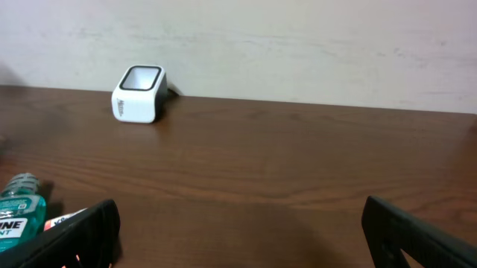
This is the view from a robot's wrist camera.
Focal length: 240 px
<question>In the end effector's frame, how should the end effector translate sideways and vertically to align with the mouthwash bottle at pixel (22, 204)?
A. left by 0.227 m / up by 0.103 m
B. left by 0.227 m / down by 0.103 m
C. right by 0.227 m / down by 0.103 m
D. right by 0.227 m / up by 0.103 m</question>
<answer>B</answer>
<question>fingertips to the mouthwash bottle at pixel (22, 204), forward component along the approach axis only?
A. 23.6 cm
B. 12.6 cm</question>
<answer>B</answer>
